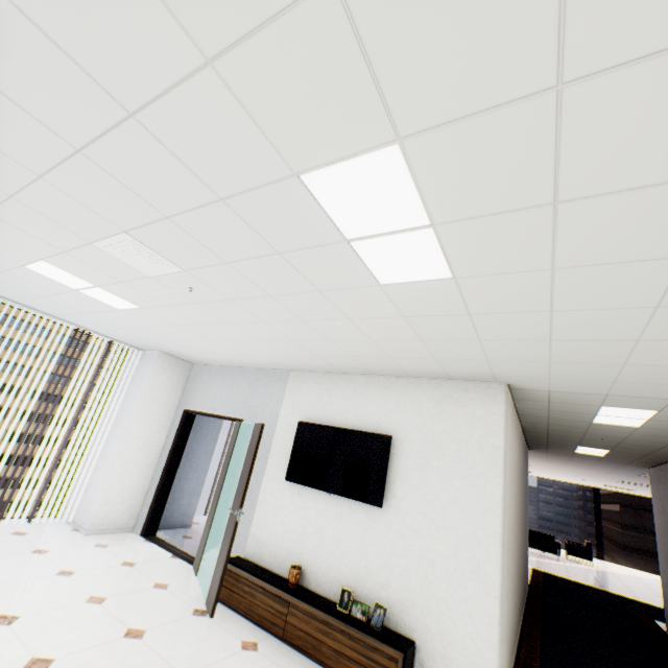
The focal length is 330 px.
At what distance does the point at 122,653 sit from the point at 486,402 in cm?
408

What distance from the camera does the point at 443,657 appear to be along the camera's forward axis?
3102mm

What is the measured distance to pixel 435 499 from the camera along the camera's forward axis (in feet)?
12.0

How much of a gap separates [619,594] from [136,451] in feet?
40.6

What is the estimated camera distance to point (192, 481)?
21.9 feet

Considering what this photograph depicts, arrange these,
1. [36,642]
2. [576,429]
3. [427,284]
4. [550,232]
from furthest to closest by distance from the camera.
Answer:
1. [576,429]
2. [36,642]
3. [427,284]
4. [550,232]

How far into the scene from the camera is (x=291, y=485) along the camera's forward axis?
457cm

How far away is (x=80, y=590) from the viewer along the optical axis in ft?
11.7

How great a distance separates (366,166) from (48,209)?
7.31 ft

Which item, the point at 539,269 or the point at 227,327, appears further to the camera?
the point at 227,327

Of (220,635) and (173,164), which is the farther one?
(220,635)

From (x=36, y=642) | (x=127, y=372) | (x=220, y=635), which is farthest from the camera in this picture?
(x=127, y=372)

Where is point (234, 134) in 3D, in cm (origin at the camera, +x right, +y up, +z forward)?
(-41, 83, 138)

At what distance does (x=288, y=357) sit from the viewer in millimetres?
4664

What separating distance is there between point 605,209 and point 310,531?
435 centimetres

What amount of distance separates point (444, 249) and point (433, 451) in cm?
278

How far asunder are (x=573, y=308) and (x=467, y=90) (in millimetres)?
1605

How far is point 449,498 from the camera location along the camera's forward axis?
3.58 m

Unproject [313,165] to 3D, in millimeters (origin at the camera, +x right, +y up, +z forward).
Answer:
(-88, 732, 1451)

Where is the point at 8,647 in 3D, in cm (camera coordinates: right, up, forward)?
(-251, -242, 258)

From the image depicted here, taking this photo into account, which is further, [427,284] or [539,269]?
[427,284]

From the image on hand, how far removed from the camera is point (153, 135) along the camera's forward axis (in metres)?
1.47

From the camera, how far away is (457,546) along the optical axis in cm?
338
